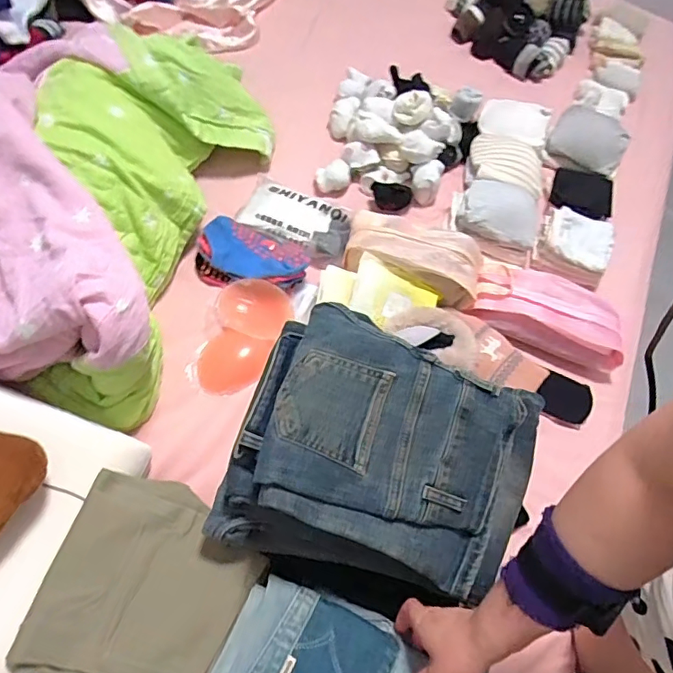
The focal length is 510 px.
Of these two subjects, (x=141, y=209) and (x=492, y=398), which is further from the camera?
(x=141, y=209)

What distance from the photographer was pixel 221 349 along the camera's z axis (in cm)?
80.3

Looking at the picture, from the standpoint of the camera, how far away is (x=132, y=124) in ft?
2.626

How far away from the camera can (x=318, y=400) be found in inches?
21.18

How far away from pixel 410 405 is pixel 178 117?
0.633 meters

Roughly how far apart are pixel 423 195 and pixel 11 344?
688 mm

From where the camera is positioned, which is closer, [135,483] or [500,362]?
[135,483]

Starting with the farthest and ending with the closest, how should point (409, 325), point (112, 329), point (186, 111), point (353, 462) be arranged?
point (186, 111), point (409, 325), point (112, 329), point (353, 462)

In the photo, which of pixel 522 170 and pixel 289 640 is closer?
pixel 289 640

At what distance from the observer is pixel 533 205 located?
91.7 cm

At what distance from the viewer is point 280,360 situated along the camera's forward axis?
58.3cm

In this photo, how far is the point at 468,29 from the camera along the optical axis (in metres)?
1.190

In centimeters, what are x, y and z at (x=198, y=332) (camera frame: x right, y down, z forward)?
(-21.6, -0.6, 80.0)

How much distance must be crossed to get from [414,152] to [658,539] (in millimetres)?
746

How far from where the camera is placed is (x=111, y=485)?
0.605 meters

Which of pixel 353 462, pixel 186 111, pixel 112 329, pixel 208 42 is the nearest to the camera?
pixel 353 462

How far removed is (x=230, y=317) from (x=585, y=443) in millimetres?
573

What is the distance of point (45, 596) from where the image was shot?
1.740ft

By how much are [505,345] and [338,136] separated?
533 mm

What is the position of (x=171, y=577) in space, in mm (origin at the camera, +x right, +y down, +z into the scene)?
(-186, 272, 580)

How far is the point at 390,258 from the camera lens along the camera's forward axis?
790mm

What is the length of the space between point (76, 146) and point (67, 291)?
0.287m

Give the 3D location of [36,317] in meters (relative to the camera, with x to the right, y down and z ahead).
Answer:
(-0.336, -0.021, 0.575)
